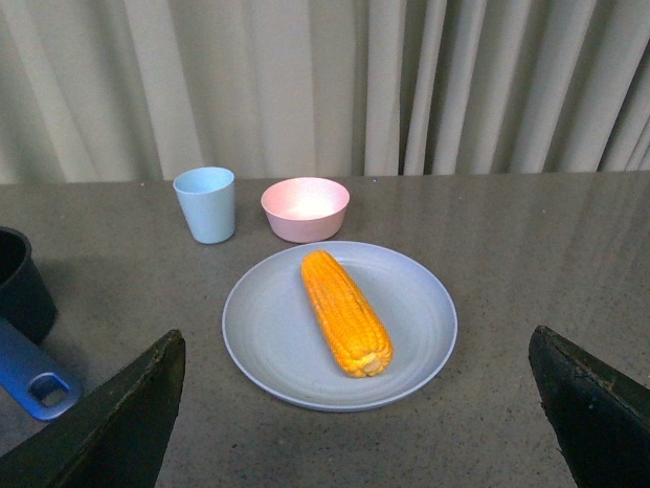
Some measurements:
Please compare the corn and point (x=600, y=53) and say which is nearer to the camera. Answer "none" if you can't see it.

The corn.

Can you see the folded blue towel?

No.

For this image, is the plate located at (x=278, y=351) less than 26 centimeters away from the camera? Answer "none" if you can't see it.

No.

